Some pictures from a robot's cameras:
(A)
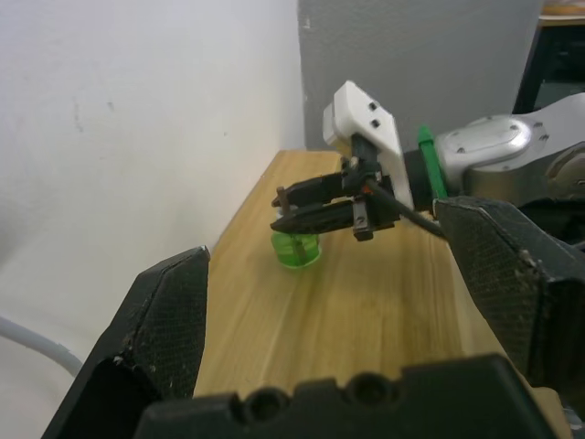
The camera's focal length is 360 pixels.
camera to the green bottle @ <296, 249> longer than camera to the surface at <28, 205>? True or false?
True.

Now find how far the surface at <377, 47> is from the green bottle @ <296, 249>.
Approx. 0.477 meters.

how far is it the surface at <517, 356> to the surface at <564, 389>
Approx. 0.009 meters.

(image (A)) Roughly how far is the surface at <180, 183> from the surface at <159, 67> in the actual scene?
Approx. 0.110 meters.

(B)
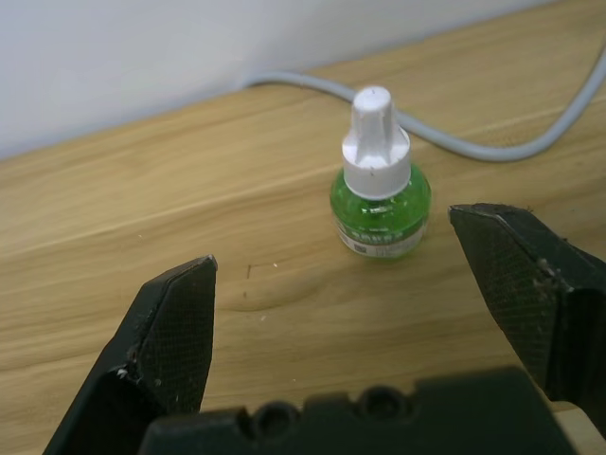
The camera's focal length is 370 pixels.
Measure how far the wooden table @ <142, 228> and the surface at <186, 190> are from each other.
Approx. 0.033 meters.

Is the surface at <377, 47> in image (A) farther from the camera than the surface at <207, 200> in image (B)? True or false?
True.

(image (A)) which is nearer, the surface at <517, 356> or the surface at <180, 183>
The surface at <517, 356>.

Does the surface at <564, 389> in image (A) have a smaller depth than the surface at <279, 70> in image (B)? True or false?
True.

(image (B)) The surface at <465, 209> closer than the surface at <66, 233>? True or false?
True.

